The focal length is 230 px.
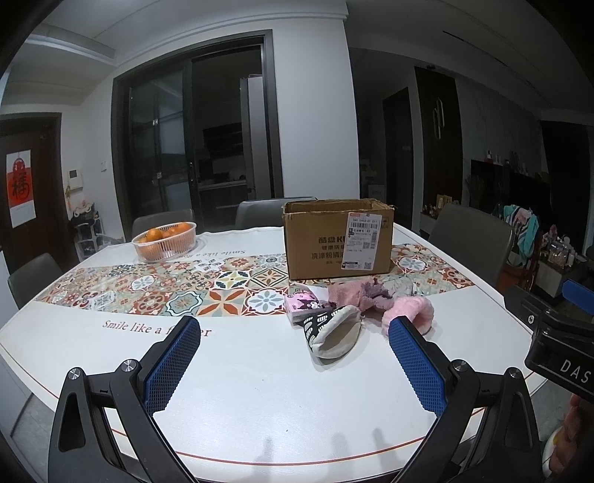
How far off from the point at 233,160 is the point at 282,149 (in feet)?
7.758

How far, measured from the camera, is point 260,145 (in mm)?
1676

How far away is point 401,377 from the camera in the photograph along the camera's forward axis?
240 mm

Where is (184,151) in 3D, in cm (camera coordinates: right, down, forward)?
(-92.5, -85.6, 162.9)

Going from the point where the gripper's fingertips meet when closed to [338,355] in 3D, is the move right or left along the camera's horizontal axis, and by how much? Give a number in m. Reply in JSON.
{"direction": "right", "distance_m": 0.060}

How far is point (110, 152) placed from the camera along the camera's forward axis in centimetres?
144.6

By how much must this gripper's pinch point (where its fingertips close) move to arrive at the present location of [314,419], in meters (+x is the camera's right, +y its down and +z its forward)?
(0.022, 0.149, 0.073)

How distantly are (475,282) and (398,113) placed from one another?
325.3 cm

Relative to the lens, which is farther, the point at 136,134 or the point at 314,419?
the point at 136,134

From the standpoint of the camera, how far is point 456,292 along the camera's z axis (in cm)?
38.8

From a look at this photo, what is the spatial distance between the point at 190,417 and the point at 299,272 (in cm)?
36.0

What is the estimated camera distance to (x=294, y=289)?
1.551 feet

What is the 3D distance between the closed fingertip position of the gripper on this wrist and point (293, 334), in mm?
232

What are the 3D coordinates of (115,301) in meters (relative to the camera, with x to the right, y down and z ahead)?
(-0.450, 0.123, 0.437)

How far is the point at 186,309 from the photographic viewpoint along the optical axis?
41.8 centimetres

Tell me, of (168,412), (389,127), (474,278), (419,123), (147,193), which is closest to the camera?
(168,412)

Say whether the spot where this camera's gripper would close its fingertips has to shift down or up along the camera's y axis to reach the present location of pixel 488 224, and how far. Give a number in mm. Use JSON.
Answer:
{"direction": "up", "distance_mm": 113}

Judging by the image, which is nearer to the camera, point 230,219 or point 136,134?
point 136,134

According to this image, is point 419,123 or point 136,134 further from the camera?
point 419,123

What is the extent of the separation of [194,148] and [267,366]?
1.846m

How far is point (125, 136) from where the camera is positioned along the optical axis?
4.886 ft

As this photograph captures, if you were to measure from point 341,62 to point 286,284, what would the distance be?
1785mm

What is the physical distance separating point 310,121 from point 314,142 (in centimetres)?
16.6

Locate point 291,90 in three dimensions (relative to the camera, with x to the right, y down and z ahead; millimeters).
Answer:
(-22, -1199, 1386)

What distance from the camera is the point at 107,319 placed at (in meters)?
0.367

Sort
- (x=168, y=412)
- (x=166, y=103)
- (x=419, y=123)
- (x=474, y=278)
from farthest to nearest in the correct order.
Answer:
(x=419, y=123)
(x=166, y=103)
(x=474, y=278)
(x=168, y=412)

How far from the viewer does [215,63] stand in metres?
1.738
